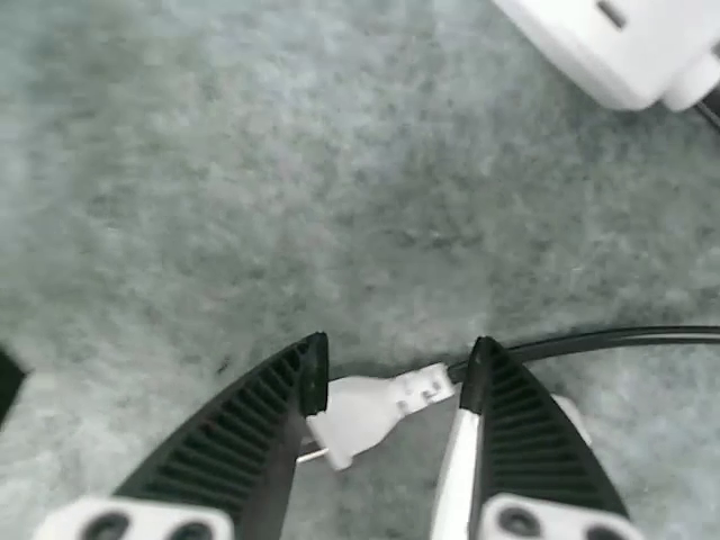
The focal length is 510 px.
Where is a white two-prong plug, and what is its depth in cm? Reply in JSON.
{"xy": [376, 406], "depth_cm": 13.9}
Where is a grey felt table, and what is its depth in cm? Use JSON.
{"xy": [168, 169], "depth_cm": 13.6}
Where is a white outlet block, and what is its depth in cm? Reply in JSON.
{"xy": [606, 44], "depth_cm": 9.3}
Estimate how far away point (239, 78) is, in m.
0.126
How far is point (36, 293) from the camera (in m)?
0.155
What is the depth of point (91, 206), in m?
0.143
